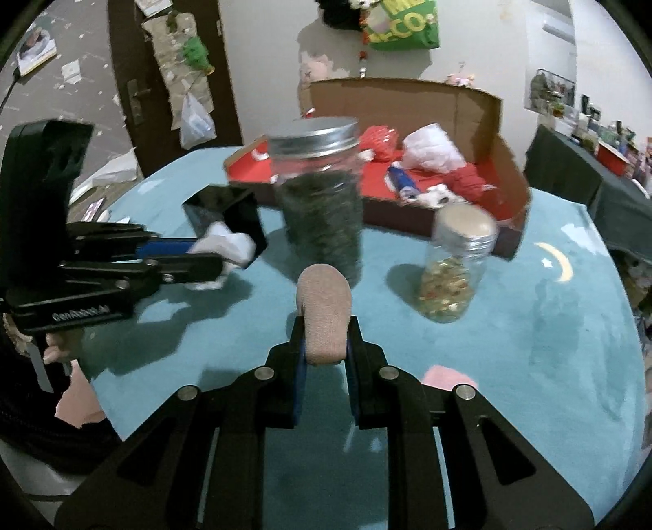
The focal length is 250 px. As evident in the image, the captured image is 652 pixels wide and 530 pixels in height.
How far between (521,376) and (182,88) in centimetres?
162.5

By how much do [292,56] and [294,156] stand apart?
1.453 metres

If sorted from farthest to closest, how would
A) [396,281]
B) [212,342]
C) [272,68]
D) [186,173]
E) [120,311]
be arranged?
[272,68]
[186,173]
[396,281]
[212,342]
[120,311]

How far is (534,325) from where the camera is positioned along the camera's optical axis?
0.148 metres

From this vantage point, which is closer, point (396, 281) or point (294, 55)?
point (396, 281)

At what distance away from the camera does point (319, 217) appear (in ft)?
0.496

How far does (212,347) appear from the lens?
171mm

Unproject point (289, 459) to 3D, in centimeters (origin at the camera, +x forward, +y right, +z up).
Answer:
(11.0, -2.0, -11.4)

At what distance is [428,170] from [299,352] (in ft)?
1.125

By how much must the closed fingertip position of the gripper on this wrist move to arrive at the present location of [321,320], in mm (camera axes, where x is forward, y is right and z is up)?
(-32, -2, 13)

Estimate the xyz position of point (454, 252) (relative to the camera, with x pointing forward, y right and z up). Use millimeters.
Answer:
(130, 75, 4)

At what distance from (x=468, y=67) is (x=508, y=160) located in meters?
1.015

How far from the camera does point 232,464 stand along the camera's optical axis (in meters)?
0.039

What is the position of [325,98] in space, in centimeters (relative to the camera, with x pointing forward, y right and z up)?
(41.3, 0.4, 31.1)

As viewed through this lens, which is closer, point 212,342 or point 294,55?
point 212,342

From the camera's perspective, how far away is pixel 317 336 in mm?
93

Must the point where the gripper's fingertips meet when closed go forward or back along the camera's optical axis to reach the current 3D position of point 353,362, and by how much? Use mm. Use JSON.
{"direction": "back", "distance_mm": 46}

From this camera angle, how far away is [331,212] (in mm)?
151

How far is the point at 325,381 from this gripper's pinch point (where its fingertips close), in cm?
4.5

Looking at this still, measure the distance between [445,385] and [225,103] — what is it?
1805mm

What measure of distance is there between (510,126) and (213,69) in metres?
1.663

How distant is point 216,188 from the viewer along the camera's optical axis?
22.5 centimetres

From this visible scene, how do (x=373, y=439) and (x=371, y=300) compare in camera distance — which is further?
(x=371, y=300)

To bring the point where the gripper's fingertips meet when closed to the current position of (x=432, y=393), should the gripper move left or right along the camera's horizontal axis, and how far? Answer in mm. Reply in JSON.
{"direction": "right", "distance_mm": 34}

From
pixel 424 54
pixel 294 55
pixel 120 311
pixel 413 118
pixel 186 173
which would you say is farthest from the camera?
pixel 294 55

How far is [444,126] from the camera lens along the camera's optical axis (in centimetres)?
35.5

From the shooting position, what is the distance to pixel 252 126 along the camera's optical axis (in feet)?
4.968
